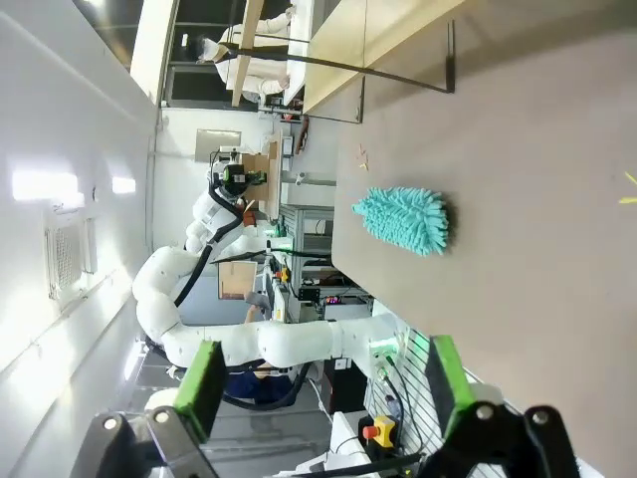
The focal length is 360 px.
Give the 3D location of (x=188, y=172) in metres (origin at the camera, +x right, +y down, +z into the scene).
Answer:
(-2.286, -1.276, 5.936)

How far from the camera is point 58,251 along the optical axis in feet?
8.86

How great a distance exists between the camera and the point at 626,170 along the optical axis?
0.25 meters

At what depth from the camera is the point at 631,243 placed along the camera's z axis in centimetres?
24.8

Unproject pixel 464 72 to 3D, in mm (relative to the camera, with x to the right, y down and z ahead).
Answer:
(231, -277, 497)

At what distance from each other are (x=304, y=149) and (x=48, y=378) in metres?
4.55

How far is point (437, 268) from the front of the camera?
585 millimetres

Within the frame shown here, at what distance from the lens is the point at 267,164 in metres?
2.56

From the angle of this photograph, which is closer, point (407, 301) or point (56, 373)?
point (407, 301)

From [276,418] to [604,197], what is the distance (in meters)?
4.85

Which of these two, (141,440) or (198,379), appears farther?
(198,379)

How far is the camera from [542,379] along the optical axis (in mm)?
346

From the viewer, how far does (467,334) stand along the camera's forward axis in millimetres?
498

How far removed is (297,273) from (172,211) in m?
4.07

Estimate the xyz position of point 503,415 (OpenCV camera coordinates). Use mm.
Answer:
(52, 48, 85)

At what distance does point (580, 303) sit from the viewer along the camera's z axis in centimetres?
30.7

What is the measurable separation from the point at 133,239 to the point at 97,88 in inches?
96.88

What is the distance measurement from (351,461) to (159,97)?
6.05m

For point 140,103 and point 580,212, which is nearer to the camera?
point 580,212

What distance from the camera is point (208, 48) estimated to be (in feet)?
7.19

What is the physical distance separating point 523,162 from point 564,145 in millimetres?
71

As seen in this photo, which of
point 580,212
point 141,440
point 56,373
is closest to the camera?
point 141,440

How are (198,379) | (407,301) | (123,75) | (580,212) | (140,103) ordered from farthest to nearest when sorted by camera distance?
(140,103), (123,75), (407,301), (580,212), (198,379)
